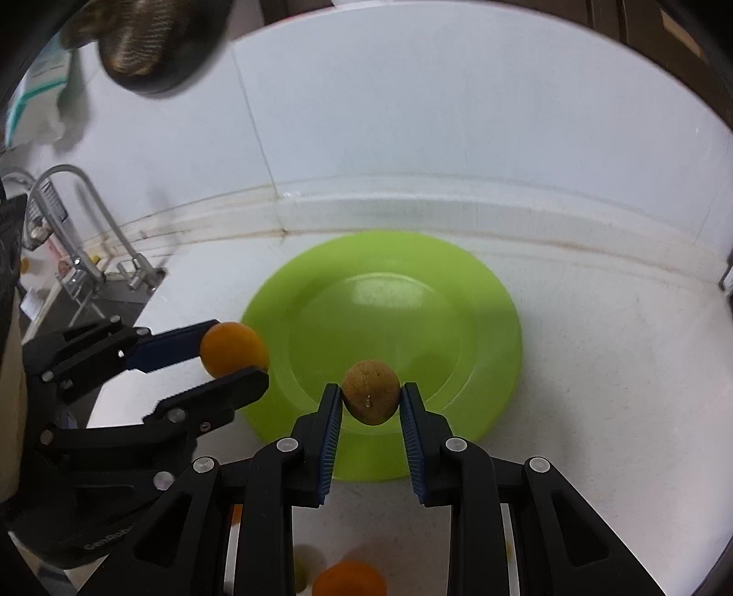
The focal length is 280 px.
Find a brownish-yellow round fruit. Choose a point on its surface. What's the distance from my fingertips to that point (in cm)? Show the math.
Where the fingertips would meet: pixel (372, 393), depth ≈ 12.9 cm
Brownish-yellow round fruit: pixel (370, 385), depth ≈ 11.1 cm
Forward = object depth - fingertip depth = 11.1 - 12.9 = -1.8 cm
Right of the fingertips ≈ -0.1 cm
Down from the fingertips ≈ -0.8 cm
Distance = √(forward² + right² + down²) = √((-1.8)² + (-0.1)² + (-0.8)²) = 2.0 cm
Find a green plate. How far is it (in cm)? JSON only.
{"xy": [408, 300], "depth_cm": 23.2}
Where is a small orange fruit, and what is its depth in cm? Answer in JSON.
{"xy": [232, 346], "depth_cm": 12.9}
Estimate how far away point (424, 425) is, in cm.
8.5
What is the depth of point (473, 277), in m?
0.222
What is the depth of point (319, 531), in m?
0.135
